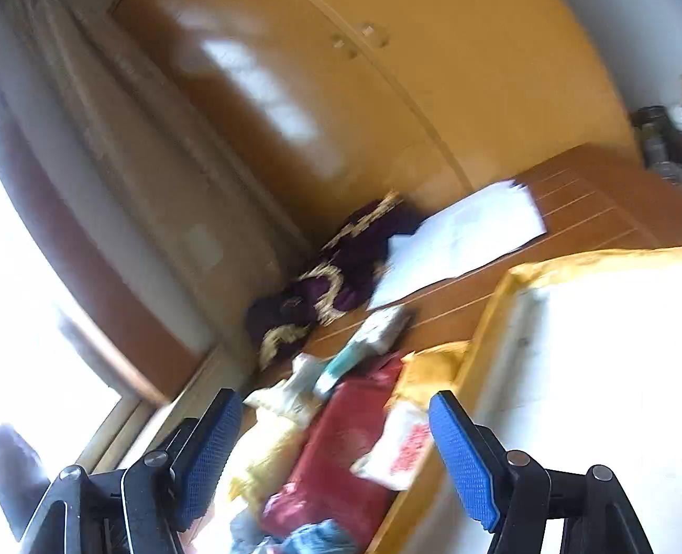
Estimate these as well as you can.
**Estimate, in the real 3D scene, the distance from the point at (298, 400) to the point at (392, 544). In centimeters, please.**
17.7 cm

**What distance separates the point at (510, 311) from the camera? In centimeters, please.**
24.3 cm

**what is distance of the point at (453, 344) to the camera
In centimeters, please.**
29.2 cm

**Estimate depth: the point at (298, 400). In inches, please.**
11.8 in

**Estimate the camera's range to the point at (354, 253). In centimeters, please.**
57.8 cm

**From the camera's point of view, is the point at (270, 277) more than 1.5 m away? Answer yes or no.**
no

